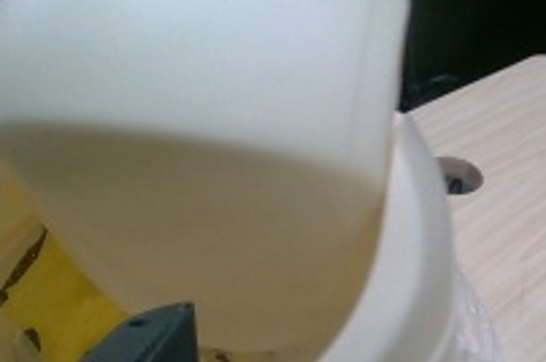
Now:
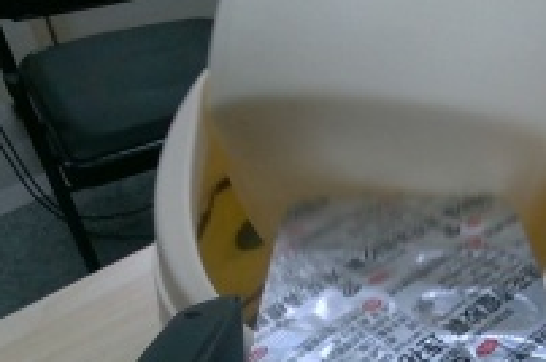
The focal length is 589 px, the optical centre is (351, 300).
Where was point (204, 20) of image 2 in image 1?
hidden
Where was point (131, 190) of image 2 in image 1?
hidden
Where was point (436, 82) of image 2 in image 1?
[204, 109]
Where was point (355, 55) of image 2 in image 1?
[115, 78]
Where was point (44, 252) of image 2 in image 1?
hidden
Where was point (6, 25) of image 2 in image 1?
out of view
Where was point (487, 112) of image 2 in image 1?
[268, 142]
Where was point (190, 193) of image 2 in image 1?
out of view
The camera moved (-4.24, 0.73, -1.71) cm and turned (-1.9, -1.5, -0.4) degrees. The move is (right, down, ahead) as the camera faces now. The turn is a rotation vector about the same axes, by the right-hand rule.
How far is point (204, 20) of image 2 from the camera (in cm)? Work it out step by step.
Same point in image 1: hidden, so can't triangulate
Depth ≈ 108.6 cm
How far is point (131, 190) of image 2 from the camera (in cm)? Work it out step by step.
Same point in image 1: hidden, so can't triangulate
Depth ≈ 130.3 cm
